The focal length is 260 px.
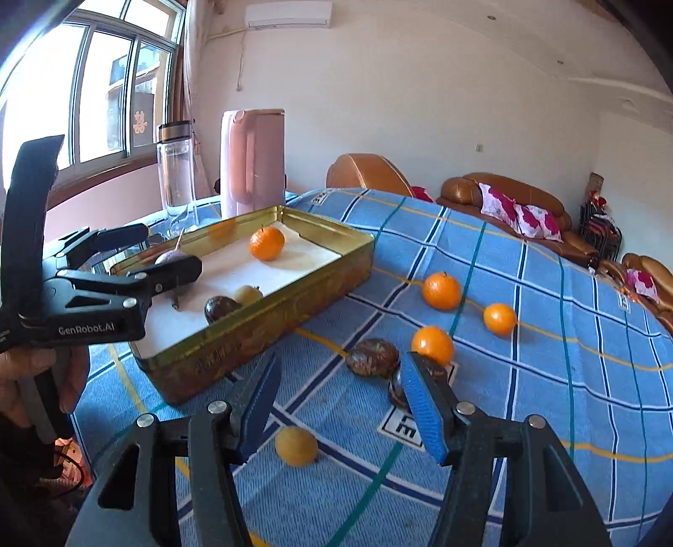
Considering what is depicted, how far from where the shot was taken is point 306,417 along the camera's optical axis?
163 mm

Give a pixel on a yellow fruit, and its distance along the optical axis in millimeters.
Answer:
[296,445], 127 millimeters

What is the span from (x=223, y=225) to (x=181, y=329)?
7.16 inches

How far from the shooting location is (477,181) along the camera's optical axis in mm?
2237

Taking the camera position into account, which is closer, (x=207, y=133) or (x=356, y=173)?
(x=356, y=173)

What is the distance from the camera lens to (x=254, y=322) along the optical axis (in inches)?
7.57

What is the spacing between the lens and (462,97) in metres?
1.918

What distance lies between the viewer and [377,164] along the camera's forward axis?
1331mm

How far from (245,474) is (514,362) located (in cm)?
25.4

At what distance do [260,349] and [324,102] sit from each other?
2.499 meters

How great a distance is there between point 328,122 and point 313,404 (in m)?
2.518

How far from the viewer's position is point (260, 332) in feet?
0.664

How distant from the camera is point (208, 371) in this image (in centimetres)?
17.1

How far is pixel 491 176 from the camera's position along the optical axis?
7.366 feet

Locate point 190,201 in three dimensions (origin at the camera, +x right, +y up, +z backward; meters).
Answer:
(-0.256, 0.151, -0.371)

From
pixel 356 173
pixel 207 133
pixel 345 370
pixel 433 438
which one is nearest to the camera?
pixel 433 438

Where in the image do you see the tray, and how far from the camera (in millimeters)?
(268, 319), 205 millimeters

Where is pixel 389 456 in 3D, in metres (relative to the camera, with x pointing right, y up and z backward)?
(0.033, -0.109, -0.141)

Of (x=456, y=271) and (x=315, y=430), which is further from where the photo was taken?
(x=456, y=271)

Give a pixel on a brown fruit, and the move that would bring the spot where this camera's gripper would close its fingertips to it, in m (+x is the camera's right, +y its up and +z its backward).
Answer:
[372, 358], offset (0.023, -0.014, -0.054)
